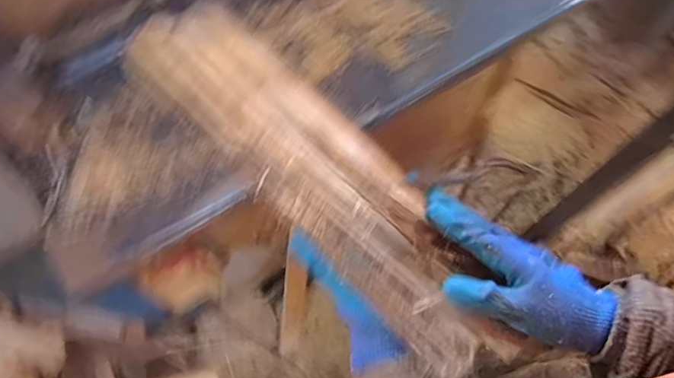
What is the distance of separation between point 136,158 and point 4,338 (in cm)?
75.9

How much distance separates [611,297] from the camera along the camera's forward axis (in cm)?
37.2

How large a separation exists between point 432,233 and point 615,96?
138.7cm

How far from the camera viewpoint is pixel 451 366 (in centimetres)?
38.0

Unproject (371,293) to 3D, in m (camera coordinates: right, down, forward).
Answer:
(0.030, 0.092, 0.406)

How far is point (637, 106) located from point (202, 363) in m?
1.48

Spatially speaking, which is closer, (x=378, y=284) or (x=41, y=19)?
(x=378, y=284)

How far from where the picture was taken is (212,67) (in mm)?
480

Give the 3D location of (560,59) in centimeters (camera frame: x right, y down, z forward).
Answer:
(74.2, -42.8, 153.9)

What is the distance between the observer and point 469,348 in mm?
379

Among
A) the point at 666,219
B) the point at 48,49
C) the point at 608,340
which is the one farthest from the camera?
the point at 666,219

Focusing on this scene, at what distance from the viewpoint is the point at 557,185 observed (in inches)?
53.70

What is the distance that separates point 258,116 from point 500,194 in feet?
3.52

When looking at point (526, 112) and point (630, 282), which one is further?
point (526, 112)

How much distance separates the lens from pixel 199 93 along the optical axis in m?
0.47

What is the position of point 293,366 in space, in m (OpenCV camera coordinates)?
(-0.116, 0.476, 1.238)

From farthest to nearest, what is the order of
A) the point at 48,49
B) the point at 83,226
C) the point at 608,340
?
1. the point at 48,49
2. the point at 83,226
3. the point at 608,340

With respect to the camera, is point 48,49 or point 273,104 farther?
point 48,49

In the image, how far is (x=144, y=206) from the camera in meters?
0.51

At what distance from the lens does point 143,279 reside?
2.053 feet

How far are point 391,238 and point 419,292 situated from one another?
5.4 cm

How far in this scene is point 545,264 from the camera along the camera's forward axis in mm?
382

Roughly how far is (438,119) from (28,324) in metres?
1.01
